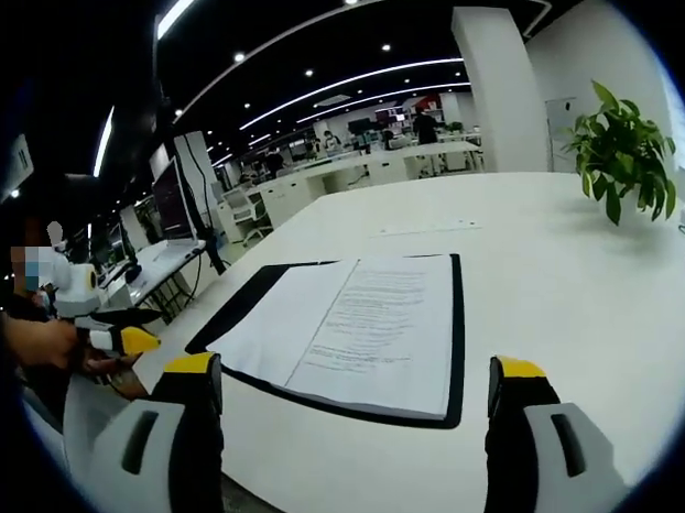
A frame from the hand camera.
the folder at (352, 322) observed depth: 0.317 meters
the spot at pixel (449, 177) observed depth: 0.933 meters
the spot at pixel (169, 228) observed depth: 0.626 meters
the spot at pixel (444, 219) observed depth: 0.554 meters
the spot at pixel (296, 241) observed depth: 0.707 meters
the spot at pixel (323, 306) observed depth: 0.373 meters
